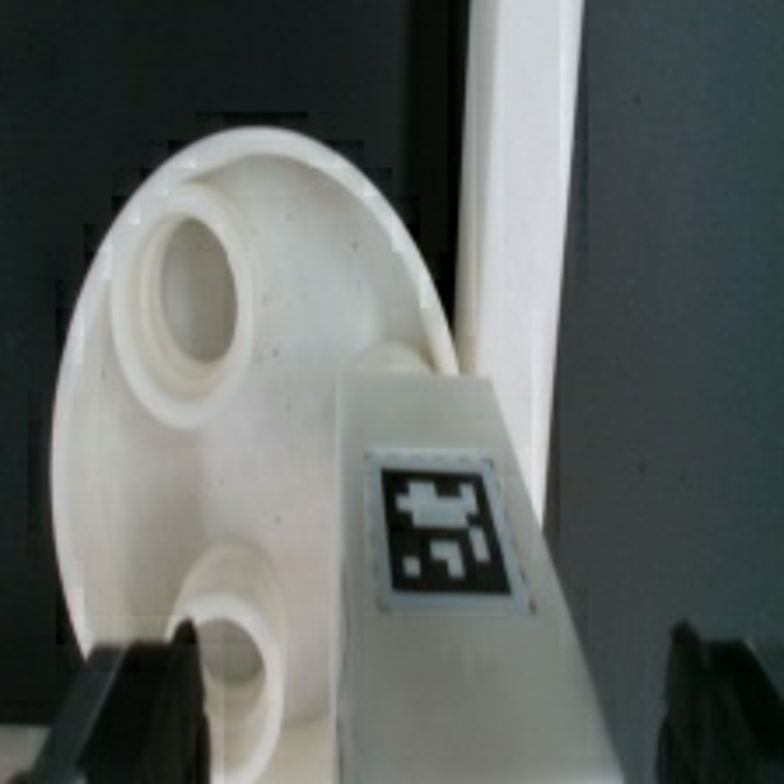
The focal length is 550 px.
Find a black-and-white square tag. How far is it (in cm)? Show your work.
Location: (442, 540)
Opposite edges: (372, 530), (505, 530)
Size in the image = 505 - 372 = 133 px
True size ≈ 2.4 cm
Distance from the camera = focal length * true size / size in the image = 550 * 2.4 / 133 = 9.9 cm
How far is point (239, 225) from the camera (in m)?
0.135
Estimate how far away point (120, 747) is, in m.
0.066
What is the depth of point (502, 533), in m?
0.098
